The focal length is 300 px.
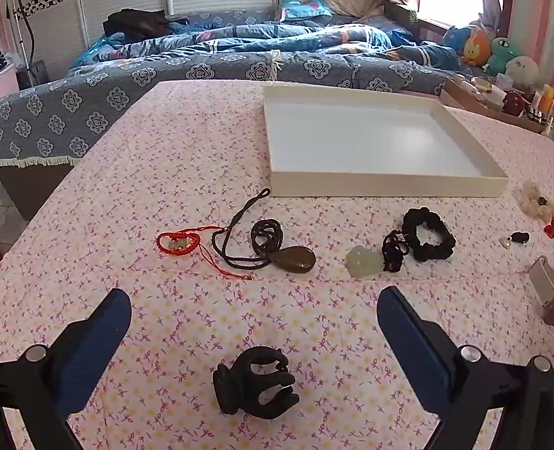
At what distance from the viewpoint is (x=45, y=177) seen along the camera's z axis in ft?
3.124

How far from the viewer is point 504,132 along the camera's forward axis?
500 mm

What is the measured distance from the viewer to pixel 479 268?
26.1 centimetres

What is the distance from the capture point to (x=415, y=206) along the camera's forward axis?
0.322 meters

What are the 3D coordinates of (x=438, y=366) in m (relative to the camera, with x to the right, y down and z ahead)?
(0.046, 0.040, 0.069)

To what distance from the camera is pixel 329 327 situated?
220 millimetres

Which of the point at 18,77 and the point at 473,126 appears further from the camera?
the point at 18,77

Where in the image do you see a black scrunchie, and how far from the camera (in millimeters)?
[430, 234], 293 millimeters

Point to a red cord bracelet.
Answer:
[178,243]

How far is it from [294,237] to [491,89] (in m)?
0.862

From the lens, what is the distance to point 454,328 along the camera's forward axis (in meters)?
0.216

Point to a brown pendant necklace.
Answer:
(294, 260)

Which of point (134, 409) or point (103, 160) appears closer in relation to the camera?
point (134, 409)

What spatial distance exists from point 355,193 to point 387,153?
0.379 ft

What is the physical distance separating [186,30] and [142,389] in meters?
2.325

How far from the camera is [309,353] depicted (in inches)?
8.09

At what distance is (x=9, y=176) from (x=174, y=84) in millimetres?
1044

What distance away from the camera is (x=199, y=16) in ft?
6.601

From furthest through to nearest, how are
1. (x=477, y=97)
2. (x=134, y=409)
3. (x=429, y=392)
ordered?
(x=477, y=97) → (x=134, y=409) → (x=429, y=392)

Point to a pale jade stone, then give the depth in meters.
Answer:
(362, 261), 0.260 meters

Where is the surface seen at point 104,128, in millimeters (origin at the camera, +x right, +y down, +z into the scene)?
(-575, -321, 849)

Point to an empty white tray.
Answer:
(379, 185)
